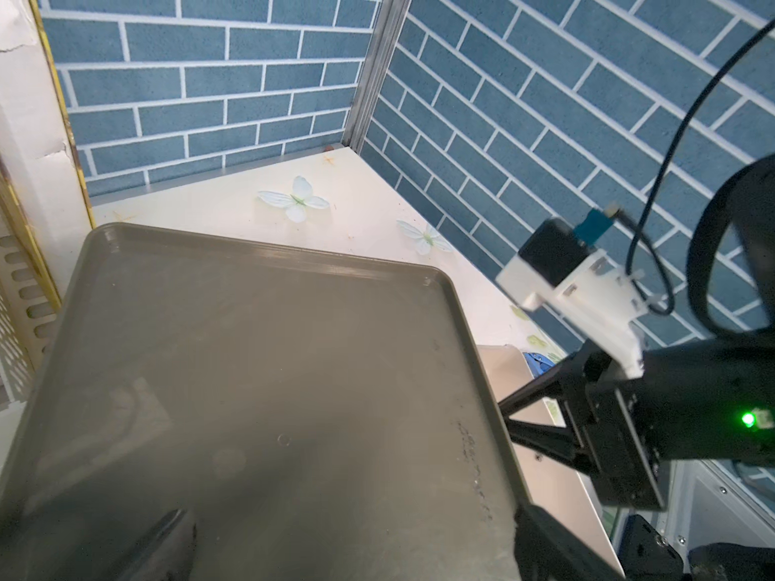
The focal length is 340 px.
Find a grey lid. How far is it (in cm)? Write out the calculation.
Location: (262, 384)
Opposite edges: (25, 411), (497, 412)
Apparent size = sqrt((497 - 25)^2 + (412 - 411)^2) = 472 px
Physical size: about 19.7 cm
Distance = focal length * physical size / apparent size = 340 * 19.7 / 472 = 14.2 cm
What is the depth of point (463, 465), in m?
0.160
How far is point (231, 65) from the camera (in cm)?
45.5
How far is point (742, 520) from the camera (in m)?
0.497
